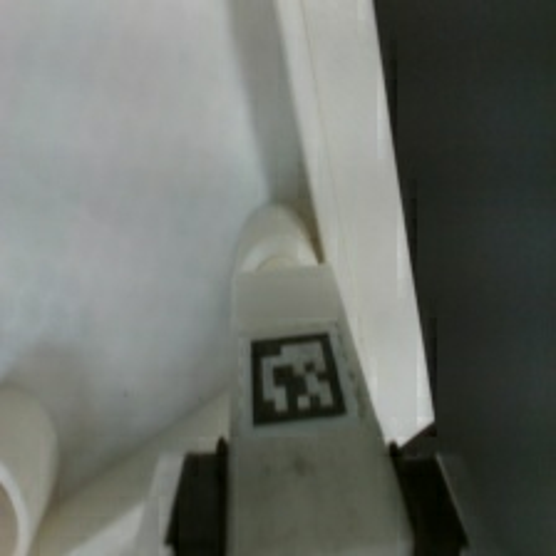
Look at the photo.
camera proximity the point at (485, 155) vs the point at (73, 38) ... The point at (73, 38).
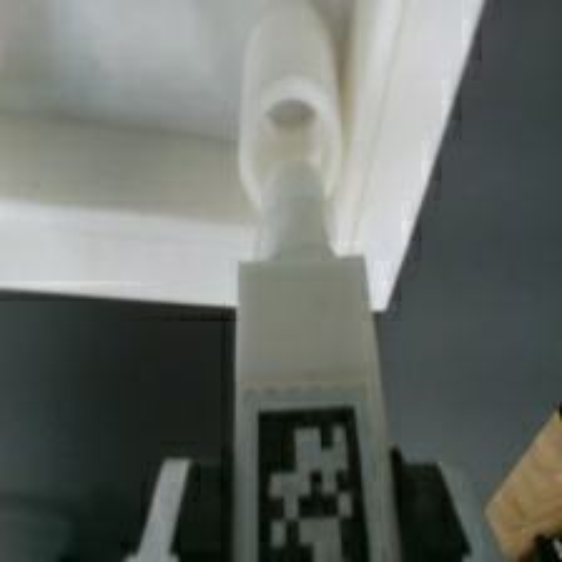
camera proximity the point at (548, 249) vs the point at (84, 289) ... The point at (84, 289).
